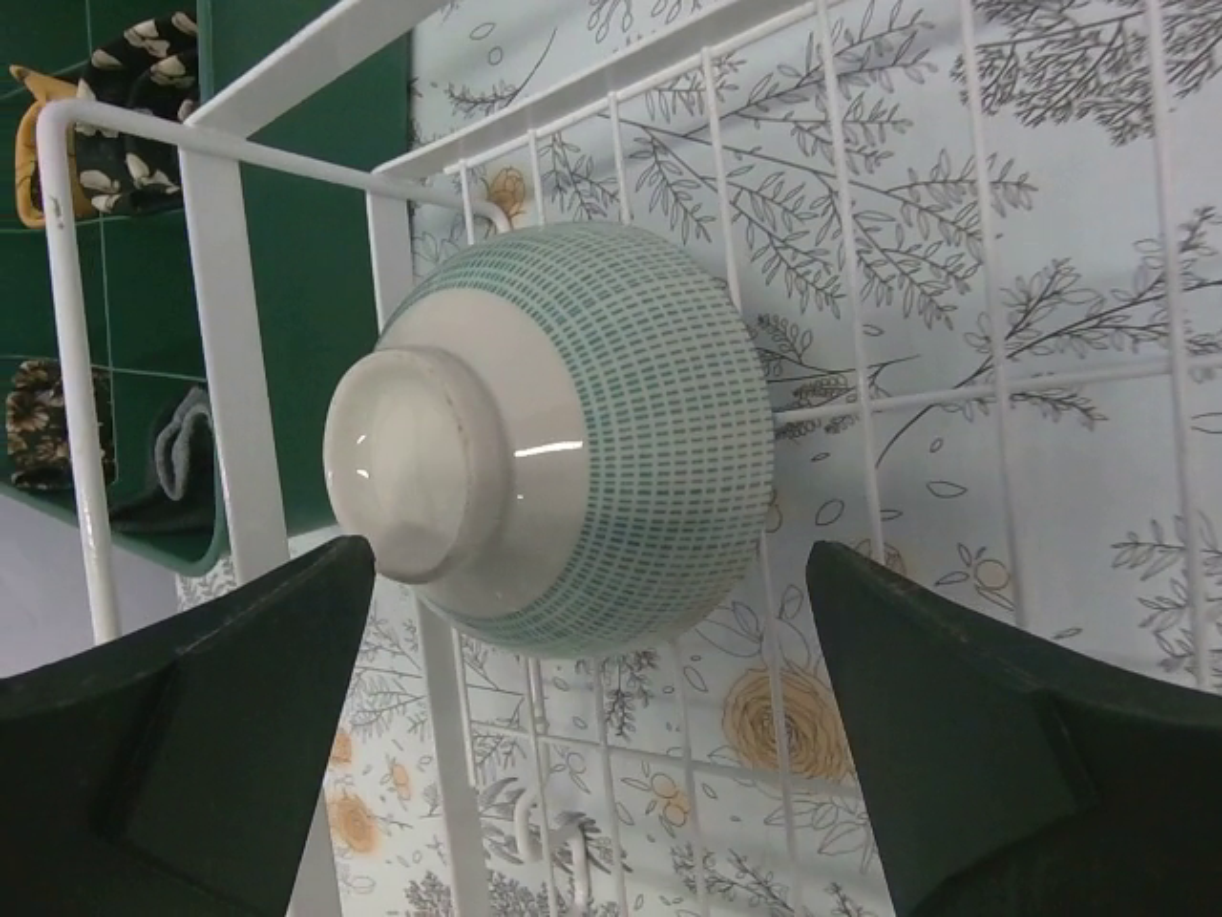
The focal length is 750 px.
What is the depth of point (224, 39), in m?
0.212
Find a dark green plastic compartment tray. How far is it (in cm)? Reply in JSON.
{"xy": [308, 224], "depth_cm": 24.5}
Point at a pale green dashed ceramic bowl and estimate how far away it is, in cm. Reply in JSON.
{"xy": [548, 438], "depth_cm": 14.3}
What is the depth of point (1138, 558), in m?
0.165
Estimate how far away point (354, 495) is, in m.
0.160
